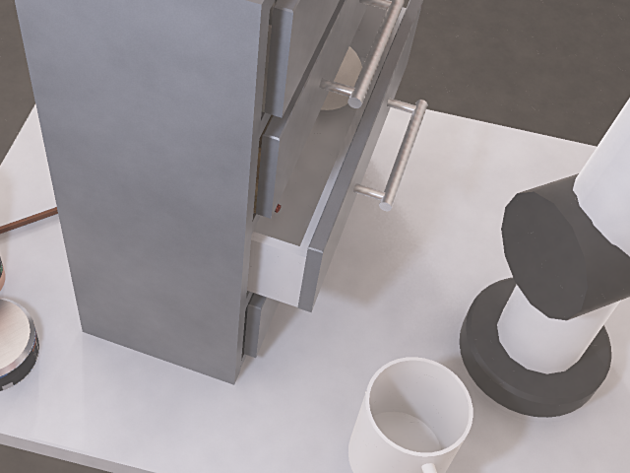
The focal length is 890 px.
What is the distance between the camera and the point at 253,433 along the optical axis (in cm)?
78.9

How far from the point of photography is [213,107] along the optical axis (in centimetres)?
54.0

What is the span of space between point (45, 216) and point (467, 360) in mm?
445

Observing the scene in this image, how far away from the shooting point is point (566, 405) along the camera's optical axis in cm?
81.0

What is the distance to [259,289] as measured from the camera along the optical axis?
28.63 inches

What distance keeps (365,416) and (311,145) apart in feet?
0.87

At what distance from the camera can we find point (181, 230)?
650 mm

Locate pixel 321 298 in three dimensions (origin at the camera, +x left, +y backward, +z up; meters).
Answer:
(-0.006, -0.882, -0.061)

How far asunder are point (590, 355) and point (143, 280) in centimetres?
41.9

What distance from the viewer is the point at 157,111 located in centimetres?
55.8

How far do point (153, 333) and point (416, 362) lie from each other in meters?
0.23

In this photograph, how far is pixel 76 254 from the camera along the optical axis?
725mm

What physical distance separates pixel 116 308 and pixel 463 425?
31.2 centimetres

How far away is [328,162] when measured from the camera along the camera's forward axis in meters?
0.82

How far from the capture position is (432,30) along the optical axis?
2.31 metres

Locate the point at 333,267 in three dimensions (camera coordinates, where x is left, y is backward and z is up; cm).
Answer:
(-1.9, -90.6, -3.2)

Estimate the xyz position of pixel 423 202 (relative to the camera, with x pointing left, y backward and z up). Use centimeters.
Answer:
(-11.8, -97.0, 3.7)
